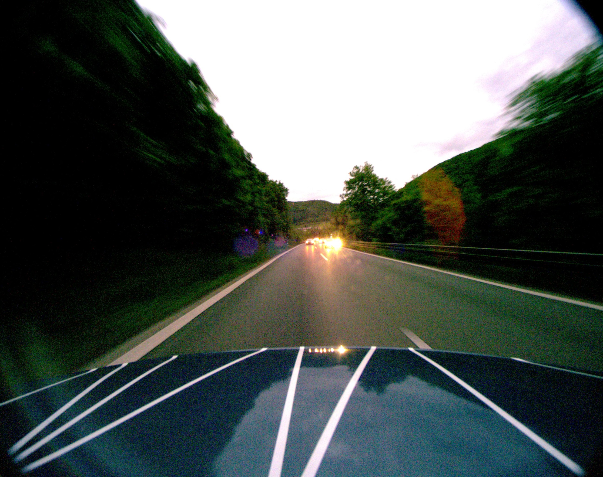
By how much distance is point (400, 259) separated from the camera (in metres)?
13.8

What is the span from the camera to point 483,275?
7713mm

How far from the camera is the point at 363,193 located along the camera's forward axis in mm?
39002

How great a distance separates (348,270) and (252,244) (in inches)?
684

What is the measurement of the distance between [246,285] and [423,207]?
20.8m

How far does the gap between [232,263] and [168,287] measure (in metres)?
6.95

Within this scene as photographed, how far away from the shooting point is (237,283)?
330 inches

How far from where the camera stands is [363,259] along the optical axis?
15.5m

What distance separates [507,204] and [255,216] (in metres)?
28.1

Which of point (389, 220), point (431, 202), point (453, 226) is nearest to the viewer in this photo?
point (453, 226)

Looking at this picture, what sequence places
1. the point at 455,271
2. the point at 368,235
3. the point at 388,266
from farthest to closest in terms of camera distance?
the point at 368,235 > the point at 388,266 > the point at 455,271

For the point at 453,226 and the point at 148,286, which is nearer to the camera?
the point at 148,286

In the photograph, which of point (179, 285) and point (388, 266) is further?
point (388, 266)

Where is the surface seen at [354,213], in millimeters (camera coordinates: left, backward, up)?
(-10721, -43698, 5662)

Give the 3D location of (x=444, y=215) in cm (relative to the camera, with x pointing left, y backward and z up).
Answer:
(-1356, -2023, 242)

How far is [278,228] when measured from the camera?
175 feet

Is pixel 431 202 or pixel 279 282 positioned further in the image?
pixel 431 202

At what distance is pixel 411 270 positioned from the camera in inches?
392

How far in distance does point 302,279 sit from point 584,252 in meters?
23.7

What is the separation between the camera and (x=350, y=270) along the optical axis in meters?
10.7

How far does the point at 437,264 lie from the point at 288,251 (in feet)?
65.4

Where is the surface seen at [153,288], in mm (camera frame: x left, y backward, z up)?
(4770, -6792, -1523)

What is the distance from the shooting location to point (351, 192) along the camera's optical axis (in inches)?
1629
